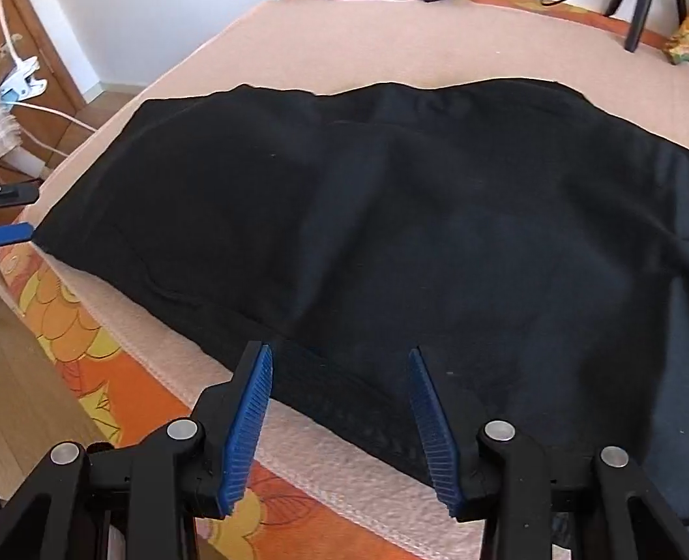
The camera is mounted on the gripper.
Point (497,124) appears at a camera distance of 9.3 inches.
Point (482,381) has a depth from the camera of 6.2 inches.
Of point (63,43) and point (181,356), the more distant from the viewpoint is point (63,43).
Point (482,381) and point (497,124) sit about 6.7 inches from each other.
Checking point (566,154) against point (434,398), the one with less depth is point (434,398).
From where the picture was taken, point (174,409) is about 7.3 inches away.
